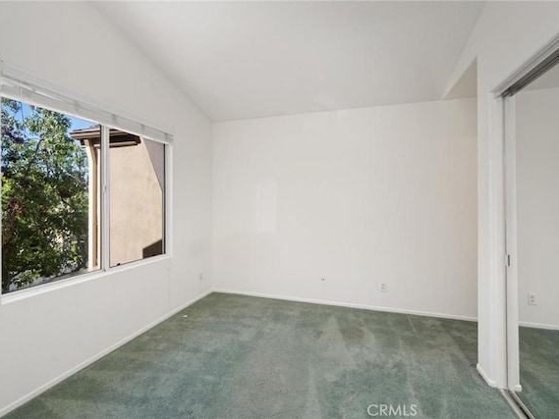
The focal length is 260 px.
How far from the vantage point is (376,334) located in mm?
2572

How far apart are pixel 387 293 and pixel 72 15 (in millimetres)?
4080

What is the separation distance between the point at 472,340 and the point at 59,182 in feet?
12.9

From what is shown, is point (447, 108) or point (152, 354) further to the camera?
point (447, 108)

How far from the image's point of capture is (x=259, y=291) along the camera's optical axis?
3733 millimetres

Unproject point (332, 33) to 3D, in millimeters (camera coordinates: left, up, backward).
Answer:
(-472, 1547, -2229)

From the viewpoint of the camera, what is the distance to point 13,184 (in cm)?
181

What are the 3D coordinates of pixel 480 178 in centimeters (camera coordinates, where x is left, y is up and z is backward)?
(-157, 25, -193)

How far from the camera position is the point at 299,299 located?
11.6 ft

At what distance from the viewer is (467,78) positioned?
7.64 ft

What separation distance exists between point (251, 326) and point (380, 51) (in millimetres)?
3064

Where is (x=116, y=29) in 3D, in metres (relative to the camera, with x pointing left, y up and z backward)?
(1.50, 1.66, -2.41)

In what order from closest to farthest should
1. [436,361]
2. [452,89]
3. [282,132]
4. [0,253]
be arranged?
[0,253], [436,361], [452,89], [282,132]

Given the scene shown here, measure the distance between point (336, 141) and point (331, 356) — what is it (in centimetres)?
247

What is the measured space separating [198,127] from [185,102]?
380 mm

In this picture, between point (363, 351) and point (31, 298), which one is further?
point (363, 351)

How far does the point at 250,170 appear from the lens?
3.77 meters

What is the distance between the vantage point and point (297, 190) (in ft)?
11.6

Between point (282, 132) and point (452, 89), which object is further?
point (282, 132)

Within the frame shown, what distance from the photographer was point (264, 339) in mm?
2522

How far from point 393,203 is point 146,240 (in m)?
2.95

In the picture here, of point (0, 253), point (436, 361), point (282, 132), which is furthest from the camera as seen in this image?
point (282, 132)

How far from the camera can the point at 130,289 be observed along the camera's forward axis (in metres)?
2.58
